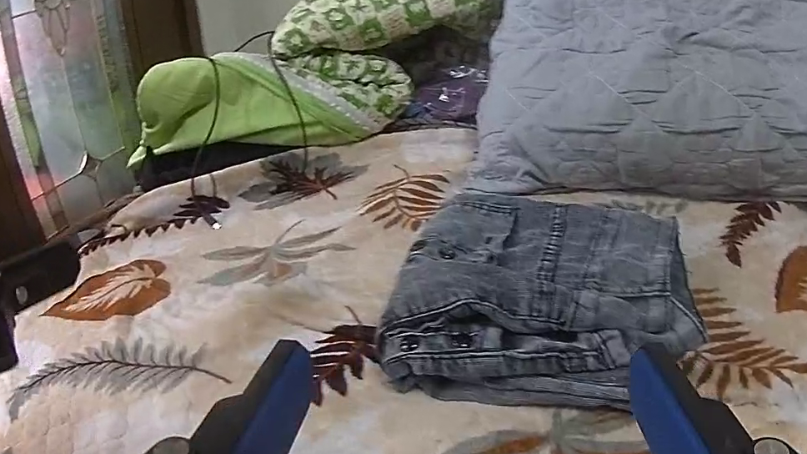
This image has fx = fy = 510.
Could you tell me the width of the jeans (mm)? About 211 millimeters
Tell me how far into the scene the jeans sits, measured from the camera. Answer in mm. About 339 millimeters
